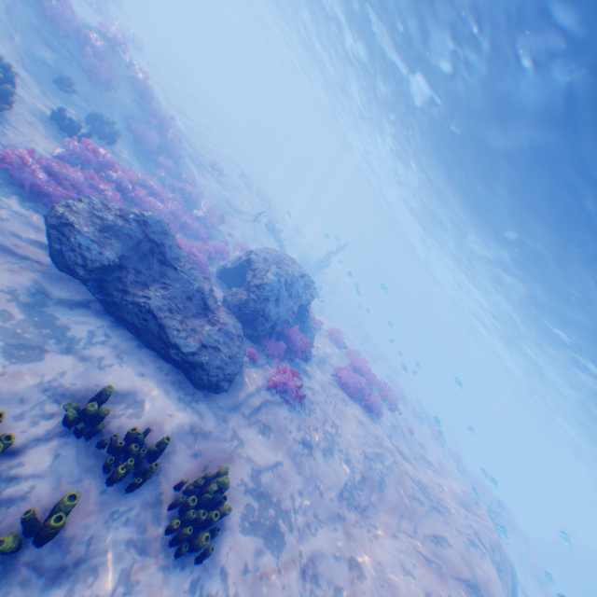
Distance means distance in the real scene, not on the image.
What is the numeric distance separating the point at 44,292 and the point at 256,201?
78.2 ft

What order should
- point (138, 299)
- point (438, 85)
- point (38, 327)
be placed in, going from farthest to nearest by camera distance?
point (438, 85) > point (138, 299) > point (38, 327)

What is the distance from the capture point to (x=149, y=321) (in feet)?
20.5

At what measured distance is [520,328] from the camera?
89.6 ft

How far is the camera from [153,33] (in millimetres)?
33844

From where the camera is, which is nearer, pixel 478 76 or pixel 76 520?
pixel 76 520

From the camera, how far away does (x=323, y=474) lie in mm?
7676

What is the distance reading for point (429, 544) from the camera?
764cm

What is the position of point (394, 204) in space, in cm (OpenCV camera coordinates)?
(1393, -1366, 4350)

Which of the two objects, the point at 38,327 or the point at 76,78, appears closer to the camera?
the point at 38,327

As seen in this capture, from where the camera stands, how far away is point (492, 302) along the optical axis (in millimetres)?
30078

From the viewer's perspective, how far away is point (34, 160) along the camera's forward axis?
24.9 feet

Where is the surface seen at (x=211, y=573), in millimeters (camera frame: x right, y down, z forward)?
(-1300, 4095, 4449)

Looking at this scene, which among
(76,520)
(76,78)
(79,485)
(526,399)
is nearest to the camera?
(76,520)

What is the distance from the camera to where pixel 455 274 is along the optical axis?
120 feet

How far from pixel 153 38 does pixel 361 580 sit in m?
45.0

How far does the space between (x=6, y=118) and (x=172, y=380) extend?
7774 millimetres

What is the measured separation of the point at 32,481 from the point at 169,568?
2.18 metres

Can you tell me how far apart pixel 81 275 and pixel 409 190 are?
32.3 meters

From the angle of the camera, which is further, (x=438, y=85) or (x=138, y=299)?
(x=438, y=85)

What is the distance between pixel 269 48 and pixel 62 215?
70.6 metres

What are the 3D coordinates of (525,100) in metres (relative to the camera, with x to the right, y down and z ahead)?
(8.22, -7.17, 10.80)

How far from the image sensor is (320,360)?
43.9ft
